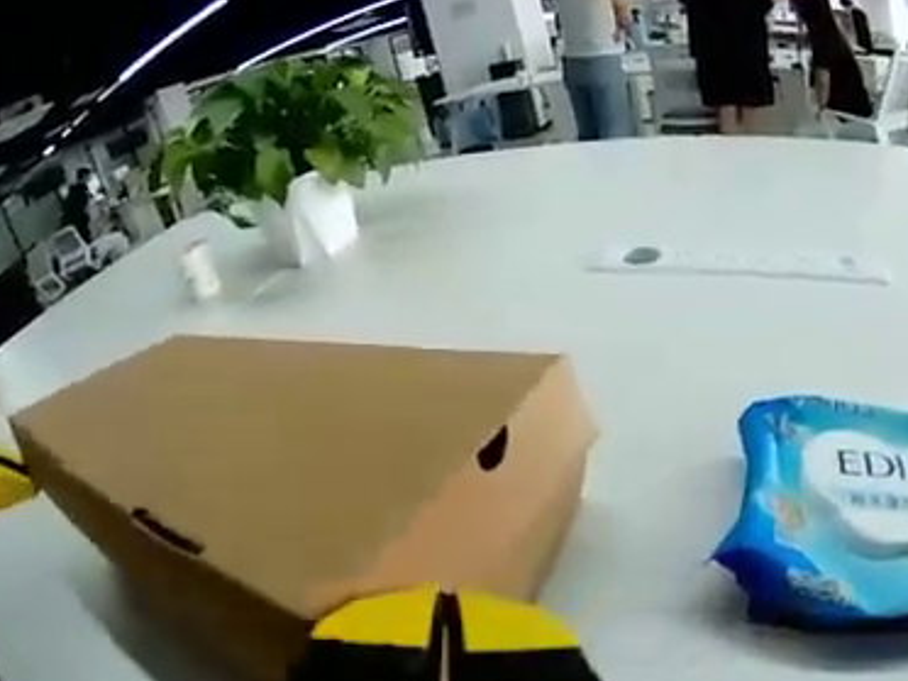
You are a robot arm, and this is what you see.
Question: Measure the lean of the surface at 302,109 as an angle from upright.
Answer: 9 deg

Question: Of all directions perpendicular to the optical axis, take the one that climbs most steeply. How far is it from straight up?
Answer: 30 deg

